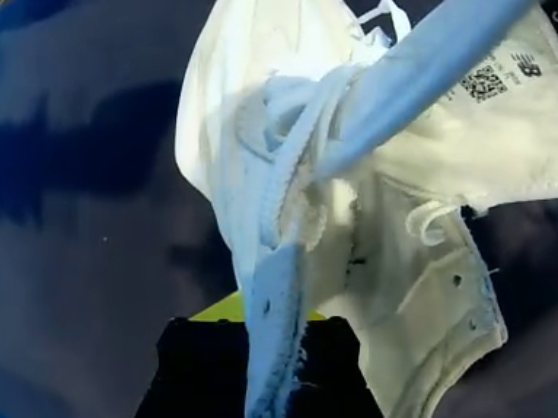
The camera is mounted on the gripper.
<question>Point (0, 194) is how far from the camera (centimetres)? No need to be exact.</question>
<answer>~23 centimetres.</answer>
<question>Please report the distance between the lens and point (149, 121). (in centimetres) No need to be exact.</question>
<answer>~22 centimetres.</answer>
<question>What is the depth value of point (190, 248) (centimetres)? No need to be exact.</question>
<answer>~22 centimetres.</answer>
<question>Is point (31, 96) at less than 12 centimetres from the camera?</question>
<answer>Nope.</answer>
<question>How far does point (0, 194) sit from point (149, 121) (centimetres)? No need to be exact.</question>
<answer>~21 centimetres.</answer>
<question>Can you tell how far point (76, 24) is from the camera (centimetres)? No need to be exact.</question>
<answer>~22 centimetres.</answer>
